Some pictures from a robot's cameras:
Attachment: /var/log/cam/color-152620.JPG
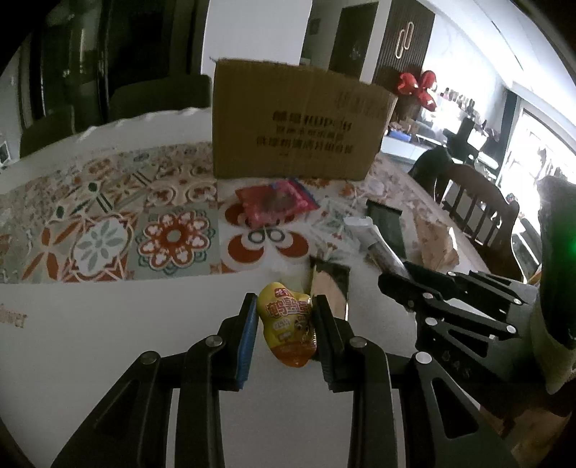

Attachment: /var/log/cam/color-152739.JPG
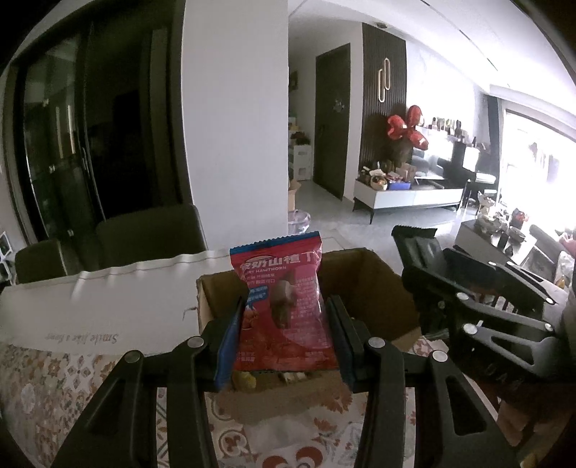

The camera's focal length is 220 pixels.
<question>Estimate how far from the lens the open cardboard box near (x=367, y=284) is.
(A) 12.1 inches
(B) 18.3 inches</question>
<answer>A</answer>
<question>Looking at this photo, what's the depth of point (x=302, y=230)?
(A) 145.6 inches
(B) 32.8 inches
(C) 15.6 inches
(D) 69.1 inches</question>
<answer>D</answer>
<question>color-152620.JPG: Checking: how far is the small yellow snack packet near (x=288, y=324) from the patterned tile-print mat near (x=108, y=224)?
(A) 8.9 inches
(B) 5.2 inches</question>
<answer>A</answer>
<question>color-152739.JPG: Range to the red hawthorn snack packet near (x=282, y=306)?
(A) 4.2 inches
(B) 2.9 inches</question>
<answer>A</answer>
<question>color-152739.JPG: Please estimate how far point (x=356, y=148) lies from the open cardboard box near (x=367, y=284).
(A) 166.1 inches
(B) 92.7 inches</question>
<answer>B</answer>
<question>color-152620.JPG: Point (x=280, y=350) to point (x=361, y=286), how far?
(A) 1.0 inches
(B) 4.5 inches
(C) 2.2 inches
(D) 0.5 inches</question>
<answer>B</answer>
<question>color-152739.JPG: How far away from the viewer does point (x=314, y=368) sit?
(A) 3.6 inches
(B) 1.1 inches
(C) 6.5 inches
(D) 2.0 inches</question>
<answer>A</answer>
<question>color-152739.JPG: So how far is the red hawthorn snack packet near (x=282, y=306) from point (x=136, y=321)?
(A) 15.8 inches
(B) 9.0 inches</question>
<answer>A</answer>
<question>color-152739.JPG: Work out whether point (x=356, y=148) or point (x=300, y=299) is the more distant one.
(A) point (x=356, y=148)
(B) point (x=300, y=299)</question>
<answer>A</answer>
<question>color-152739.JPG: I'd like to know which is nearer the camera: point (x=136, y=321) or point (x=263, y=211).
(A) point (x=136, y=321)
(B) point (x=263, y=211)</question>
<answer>A</answer>
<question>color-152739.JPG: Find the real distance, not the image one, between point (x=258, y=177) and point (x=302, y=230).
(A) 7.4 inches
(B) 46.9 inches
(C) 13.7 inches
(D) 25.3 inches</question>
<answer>D</answer>
